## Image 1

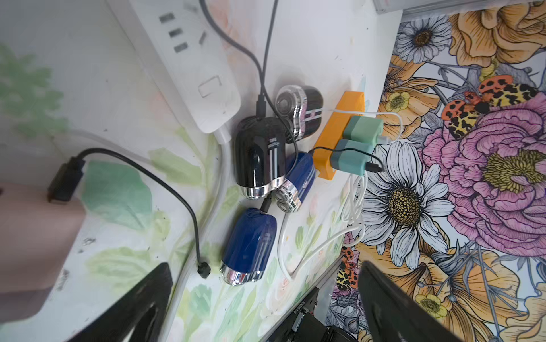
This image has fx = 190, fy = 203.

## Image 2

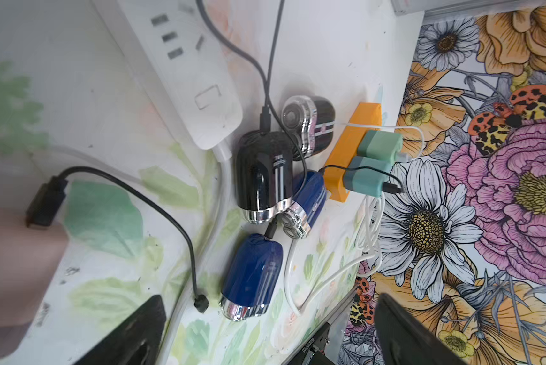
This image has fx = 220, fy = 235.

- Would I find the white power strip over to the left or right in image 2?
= left
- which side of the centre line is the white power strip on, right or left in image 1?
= left
